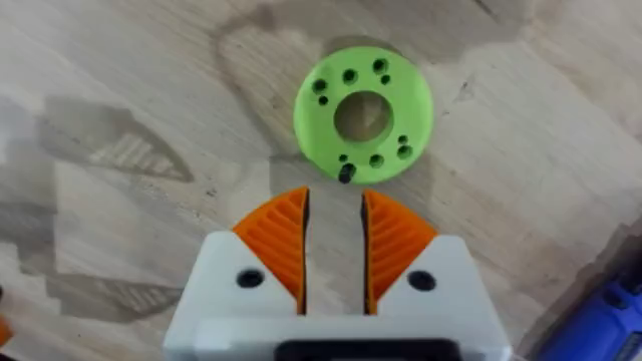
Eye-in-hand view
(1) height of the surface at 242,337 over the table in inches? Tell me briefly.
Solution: It's 7.4 in up.
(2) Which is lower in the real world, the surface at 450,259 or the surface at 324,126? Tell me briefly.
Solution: It's the surface at 324,126.
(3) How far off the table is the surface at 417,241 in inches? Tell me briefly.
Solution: It's 6.1 in up.
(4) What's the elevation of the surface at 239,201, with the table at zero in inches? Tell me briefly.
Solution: Its height is 0.0 in.
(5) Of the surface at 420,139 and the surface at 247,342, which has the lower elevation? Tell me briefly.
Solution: It's the surface at 420,139.
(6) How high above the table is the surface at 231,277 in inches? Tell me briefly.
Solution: Its height is 6.7 in.
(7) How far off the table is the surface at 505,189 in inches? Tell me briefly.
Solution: Its height is 0.0 in.
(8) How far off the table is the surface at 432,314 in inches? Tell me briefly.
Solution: Its height is 7.2 in.
